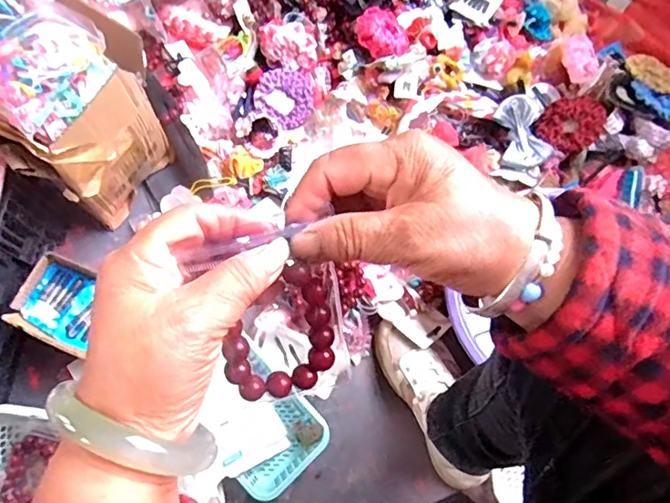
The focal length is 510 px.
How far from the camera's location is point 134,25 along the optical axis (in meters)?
0.84

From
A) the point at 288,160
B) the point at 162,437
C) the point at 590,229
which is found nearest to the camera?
the point at 162,437

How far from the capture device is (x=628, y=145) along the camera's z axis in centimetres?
84.1

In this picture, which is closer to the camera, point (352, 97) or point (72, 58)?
point (72, 58)

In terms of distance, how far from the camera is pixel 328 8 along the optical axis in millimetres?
858

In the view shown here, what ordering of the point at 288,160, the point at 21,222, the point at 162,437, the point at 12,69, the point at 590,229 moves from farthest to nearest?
the point at 288,160 → the point at 21,222 → the point at 12,69 → the point at 590,229 → the point at 162,437

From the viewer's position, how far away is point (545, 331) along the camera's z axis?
0.24 metres

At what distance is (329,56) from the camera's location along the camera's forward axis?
2.857 feet

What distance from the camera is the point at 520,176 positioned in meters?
0.83

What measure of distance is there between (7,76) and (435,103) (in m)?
0.60

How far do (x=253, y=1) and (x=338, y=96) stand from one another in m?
0.23

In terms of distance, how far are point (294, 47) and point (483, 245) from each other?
696mm

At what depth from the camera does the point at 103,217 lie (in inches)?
28.51

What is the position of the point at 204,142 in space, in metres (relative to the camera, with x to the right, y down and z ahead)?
(-0.206, -0.171, 0.792)

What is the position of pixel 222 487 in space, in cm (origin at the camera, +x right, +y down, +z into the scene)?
(-15.0, 31.3, 67.0)

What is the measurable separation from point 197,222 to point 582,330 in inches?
6.87

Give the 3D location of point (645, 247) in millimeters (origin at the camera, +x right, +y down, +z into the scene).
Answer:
(132, -2, 230)

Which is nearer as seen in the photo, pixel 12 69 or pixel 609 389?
pixel 609 389

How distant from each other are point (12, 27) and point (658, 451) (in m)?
0.63

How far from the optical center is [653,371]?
23.4 centimetres

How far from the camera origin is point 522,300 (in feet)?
0.78

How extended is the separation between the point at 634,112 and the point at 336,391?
2.050ft

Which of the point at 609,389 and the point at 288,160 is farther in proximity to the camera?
the point at 288,160
